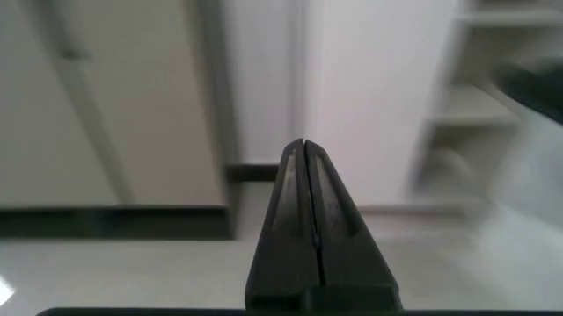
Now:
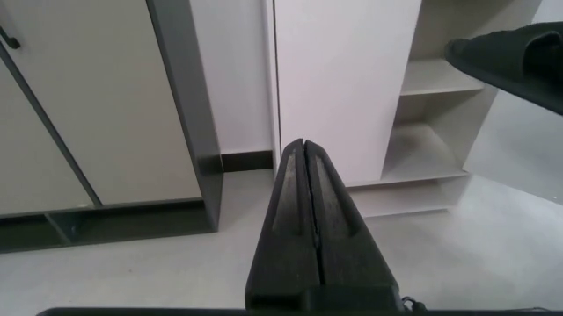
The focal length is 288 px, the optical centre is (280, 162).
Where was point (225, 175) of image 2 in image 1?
[244, 183]
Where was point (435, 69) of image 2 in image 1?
[464, 95]
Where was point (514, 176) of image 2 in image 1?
[541, 210]
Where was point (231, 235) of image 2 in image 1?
[249, 244]
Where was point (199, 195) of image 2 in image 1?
[219, 202]
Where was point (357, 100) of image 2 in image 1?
[384, 123]
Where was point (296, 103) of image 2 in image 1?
[323, 122]
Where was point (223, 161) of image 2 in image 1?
[243, 170]
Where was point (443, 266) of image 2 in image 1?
[461, 295]
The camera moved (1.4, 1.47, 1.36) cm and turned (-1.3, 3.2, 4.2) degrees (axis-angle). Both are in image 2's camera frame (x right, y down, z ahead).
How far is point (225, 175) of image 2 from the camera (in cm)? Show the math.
Same point in image 1: (244, 183)
Lens distortion: small
With the camera's turn undone = (244, 183) rotated by (1.3, -3.2, -4.2) degrees = (229, 180)
Parallax in y = 180 - 175 = 5 px, too small to triangulate
Depth ~ 82.0 cm
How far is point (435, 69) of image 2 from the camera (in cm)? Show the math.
Same point in image 1: (464, 95)
Lens distortion: small
With the camera's turn undone = (464, 95) rotated by (1.3, -3.2, -4.2) degrees = (438, 78)
Parallax in y = 78 - 69 = 9 px, too small to triangulate
Depth ~ 61.5 cm
